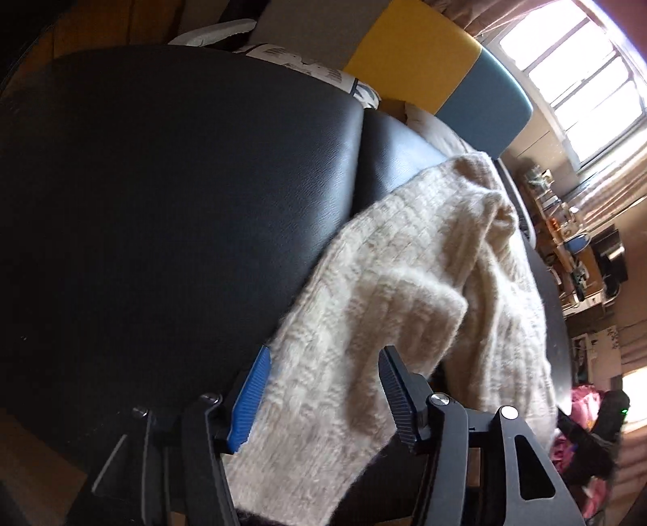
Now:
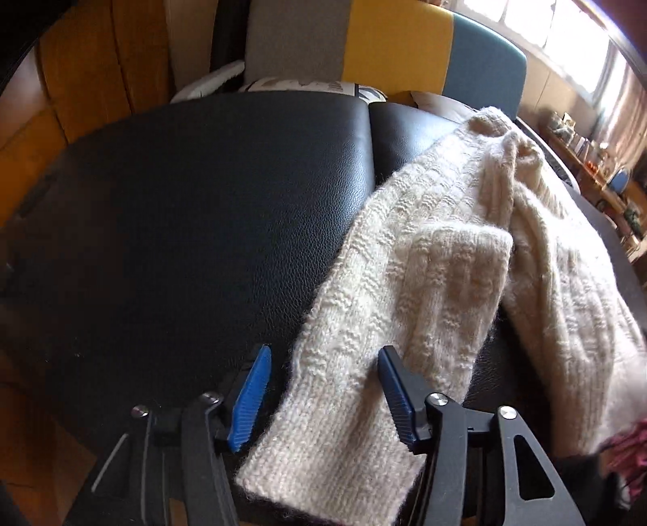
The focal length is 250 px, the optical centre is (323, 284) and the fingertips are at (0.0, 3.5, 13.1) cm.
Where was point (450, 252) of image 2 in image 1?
[410, 307]
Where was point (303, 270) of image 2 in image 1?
[269, 295]
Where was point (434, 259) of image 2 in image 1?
[394, 310]
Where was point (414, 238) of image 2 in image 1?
[379, 281]
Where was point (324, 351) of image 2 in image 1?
[283, 382]
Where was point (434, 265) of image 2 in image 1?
[393, 315]
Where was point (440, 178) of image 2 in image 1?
[415, 218]
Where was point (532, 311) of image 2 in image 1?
[464, 368]
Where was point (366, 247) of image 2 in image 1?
[334, 281]
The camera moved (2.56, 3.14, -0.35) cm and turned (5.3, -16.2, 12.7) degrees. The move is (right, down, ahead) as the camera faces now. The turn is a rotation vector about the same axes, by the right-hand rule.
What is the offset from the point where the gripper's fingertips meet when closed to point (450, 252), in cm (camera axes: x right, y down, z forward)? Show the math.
In image 1: (410, 307)
Lens distortion: too large to triangulate
Estimated depth ≈ 14.0 cm
Right of the camera ≈ 7.9 cm
Down from the camera ≈ -2.0 cm
From the fingertips = (right, down, depth) - fingertips = (7.9, -2.0, 14.0) - (0.0, 3.5, 13.1) = (7.9, -5.5, 0.9) cm
If I closed now, would that point be between the fingertips? no
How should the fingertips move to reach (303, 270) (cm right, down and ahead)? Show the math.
In image 1: (269, 295)
Lens distortion: small
With the camera's turn undone = (269, 295) rotated by (-5.3, 16.2, -12.7) degrees = (346, 322)
Parallax in y = 322 - 270 = 52 px
Pixels from centre = 322 - 284 = 38 px
Depth = (focal length · move down - pixels from centre · move ahead) / parallax = (250 · 3.14 - 38 · (-0.35)) / 52 = (785 - (-13.3)) / 52 = 798.3 / 52 = 15.4 cm
Right of the camera = (x - centre x) · depth / focal length = (303 - 323) · 15.4 / 250 = -1.2 cm
Down from the camera = (y - centre y) · depth / focal length = (270 - 284) · 15.4 / 250 = -0.9 cm
From the fingertips = (right, down, depth) - fingertips = (-1.2, -0.9, 15.4) - (0.0, 3.5, 13.1) = (-1.2, -4.4, 2.3) cm
If I closed now, would that point be between the fingertips? no
